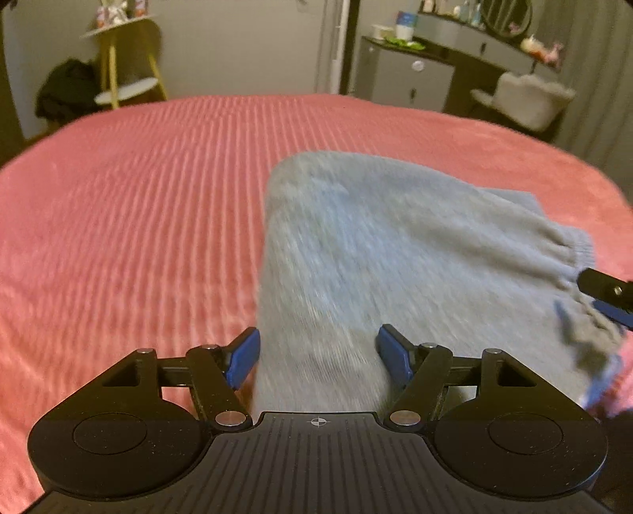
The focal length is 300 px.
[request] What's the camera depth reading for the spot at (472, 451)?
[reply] 5.0 centimetres
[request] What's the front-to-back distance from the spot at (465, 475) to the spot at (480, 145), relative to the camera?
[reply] 39.3 centimetres
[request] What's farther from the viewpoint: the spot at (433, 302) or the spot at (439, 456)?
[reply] the spot at (433, 302)
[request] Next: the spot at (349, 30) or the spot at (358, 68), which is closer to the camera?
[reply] the spot at (349, 30)
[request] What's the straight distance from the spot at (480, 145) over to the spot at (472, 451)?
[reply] 52.2 centimetres
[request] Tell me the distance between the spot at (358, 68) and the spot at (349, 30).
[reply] 22.8 centimetres
